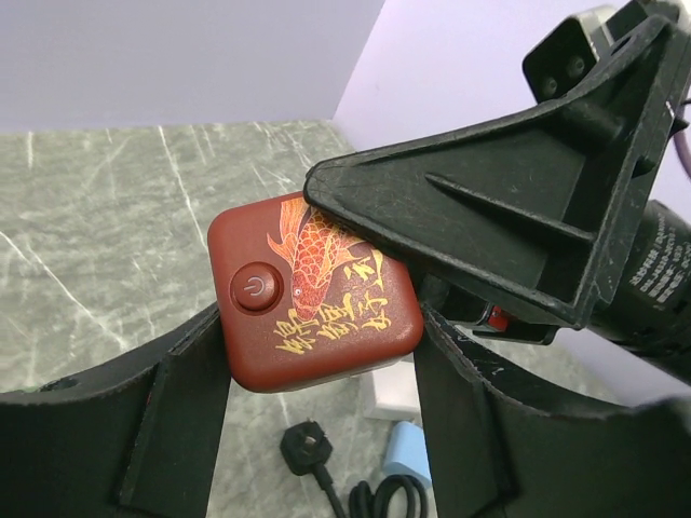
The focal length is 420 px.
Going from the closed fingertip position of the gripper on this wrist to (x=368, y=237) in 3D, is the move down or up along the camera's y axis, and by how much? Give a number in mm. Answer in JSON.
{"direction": "up", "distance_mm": 24}

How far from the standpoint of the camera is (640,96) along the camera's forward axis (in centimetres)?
12.3

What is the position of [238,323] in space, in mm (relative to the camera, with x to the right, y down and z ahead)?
(-30, 17, 119)

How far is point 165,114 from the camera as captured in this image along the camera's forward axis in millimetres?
569

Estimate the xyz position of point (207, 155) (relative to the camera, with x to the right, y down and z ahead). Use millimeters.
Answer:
(-185, -143, 571)

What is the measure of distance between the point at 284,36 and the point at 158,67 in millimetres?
192

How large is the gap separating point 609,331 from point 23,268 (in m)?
0.42

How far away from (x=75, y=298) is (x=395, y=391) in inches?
11.70

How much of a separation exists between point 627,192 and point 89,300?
1.282ft

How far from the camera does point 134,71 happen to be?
0.50m

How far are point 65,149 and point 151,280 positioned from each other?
203 millimetres

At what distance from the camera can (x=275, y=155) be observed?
25.35 inches

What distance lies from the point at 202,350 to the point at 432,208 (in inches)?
2.86

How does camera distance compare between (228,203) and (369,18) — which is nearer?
(228,203)

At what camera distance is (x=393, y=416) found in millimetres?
402

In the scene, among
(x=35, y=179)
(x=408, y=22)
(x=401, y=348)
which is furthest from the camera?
(x=408, y=22)

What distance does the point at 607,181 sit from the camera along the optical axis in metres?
0.12

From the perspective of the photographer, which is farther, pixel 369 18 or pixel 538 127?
pixel 369 18

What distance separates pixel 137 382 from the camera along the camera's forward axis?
7.6 cm

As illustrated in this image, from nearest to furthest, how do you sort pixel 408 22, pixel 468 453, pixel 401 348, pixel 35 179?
pixel 468 453, pixel 401 348, pixel 35 179, pixel 408 22

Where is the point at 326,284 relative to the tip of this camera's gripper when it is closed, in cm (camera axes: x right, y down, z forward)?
(0.1, -1.1, -2.9)

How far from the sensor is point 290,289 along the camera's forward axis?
0.12 meters

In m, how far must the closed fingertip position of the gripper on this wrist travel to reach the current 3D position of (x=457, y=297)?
0.06

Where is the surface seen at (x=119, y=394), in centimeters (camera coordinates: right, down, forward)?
(-3.7, 2.2, 6.9)

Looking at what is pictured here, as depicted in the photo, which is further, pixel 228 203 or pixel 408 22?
pixel 408 22

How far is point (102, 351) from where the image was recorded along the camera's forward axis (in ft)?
1.11

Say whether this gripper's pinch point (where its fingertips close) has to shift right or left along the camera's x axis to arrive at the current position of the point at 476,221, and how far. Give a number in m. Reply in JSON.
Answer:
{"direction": "right", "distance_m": 0.044}
